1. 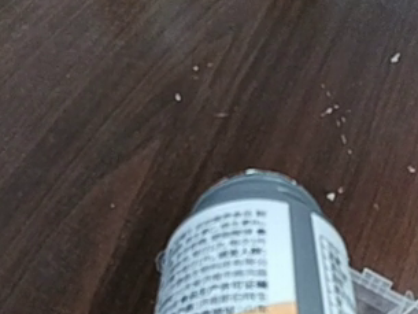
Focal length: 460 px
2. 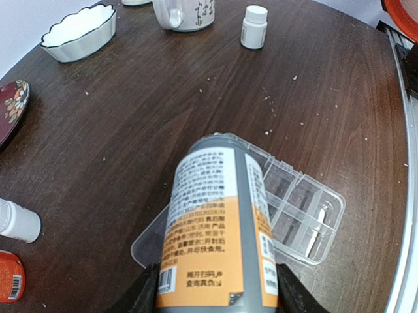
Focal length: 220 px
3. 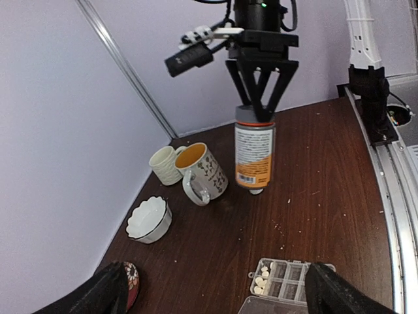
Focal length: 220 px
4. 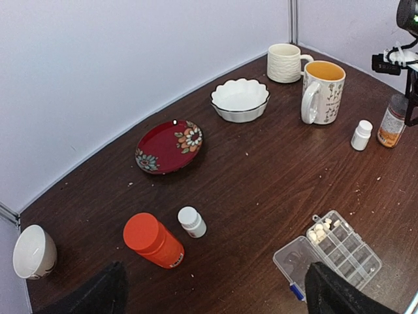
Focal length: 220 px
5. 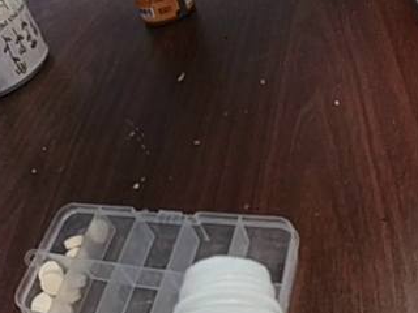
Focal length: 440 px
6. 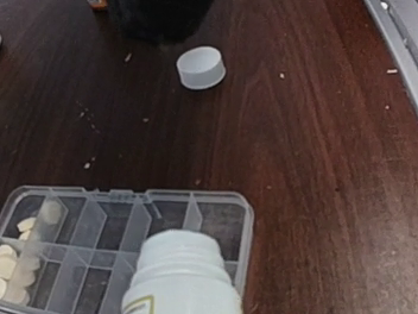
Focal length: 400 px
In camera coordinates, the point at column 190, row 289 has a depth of 9.2 centimeters.
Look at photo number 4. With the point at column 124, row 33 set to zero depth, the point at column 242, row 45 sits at 22.3 centimeters.
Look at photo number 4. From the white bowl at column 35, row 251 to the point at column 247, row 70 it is 75.2 centimeters.
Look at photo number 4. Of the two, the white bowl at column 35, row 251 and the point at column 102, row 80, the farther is the point at column 102, row 80.
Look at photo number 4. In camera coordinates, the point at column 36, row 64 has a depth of 34.4 centimeters.
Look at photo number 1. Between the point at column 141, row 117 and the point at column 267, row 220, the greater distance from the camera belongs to the point at column 141, row 117.
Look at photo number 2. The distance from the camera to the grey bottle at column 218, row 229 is 7.9 centimeters.
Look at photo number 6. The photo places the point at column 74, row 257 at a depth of 17.6 centimeters.
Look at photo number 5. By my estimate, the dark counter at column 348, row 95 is 25.7 centimeters from the camera.
